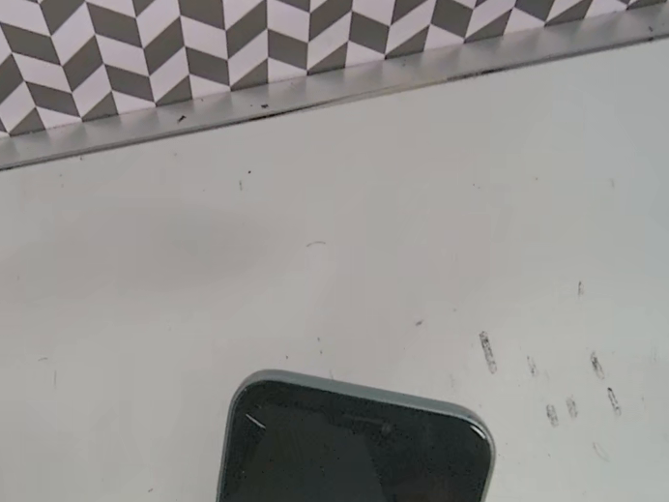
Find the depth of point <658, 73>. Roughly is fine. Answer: Measured from the camera, point <658, 73> is 47 cm away.
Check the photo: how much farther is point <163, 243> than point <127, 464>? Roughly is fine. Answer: The front-to-back separation from point <127, 464> back to point <163, 243> is 6 cm.
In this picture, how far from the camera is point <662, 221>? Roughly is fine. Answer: The depth at point <662, 221> is 42 cm.
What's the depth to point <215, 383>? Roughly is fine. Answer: Point <215, 383> appears at a camera distance of 35 cm.
